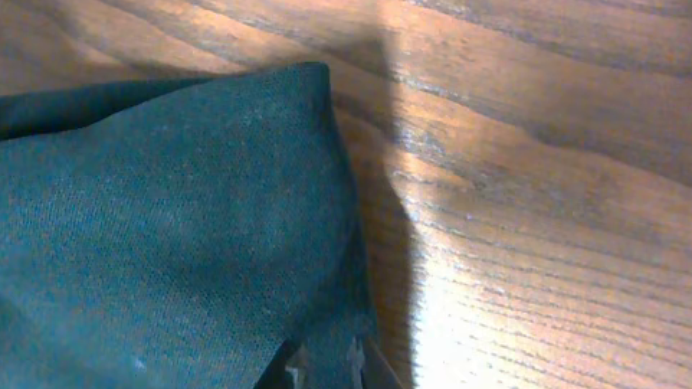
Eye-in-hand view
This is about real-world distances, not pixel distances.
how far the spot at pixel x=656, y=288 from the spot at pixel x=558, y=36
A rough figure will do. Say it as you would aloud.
three inches
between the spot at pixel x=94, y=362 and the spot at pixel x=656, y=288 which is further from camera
the spot at pixel x=94, y=362
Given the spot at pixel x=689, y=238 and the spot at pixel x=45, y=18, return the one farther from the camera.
the spot at pixel x=45, y=18
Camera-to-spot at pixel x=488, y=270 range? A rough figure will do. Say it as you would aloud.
six inches
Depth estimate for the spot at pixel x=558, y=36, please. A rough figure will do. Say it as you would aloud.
six inches
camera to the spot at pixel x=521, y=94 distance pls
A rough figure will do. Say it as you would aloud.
six inches
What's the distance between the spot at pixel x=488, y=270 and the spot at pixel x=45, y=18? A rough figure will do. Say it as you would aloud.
eight inches
